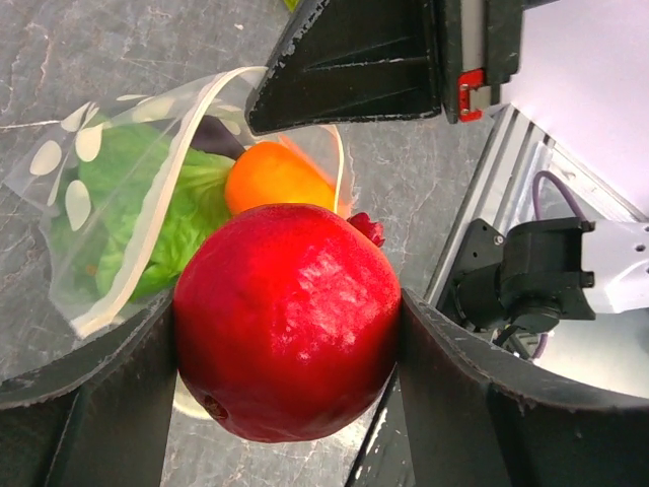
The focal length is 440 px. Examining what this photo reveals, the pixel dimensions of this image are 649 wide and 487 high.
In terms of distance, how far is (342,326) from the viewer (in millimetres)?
115

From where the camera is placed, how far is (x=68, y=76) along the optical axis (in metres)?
0.38

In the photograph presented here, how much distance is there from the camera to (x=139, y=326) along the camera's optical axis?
107 millimetres

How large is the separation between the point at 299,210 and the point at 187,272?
0.04m

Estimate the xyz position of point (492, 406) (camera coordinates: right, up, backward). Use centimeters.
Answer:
(2.9, -2.8, -7.8)

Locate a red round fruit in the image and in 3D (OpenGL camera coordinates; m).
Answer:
(286,320), at (-0.010, -0.019, -0.111)

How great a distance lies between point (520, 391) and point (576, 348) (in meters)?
0.55

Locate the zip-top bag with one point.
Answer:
(78, 193)

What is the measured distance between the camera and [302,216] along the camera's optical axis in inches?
5.01

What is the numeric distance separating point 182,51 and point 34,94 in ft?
0.48

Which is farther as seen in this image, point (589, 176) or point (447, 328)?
point (589, 176)

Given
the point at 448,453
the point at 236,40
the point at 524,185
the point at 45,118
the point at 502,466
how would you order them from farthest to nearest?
1. the point at 524,185
2. the point at 236,40
3. the point at 45,118
4. the point at 448,453
5. the point at 502,466

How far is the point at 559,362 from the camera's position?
523 mm

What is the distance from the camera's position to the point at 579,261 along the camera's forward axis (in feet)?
1.17

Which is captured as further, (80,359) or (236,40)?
(236,40)

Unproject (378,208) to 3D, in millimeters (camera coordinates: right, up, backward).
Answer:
(58, 38, -481)

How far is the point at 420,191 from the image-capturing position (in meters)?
0.52

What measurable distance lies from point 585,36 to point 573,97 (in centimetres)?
8.6

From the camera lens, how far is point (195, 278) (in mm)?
122
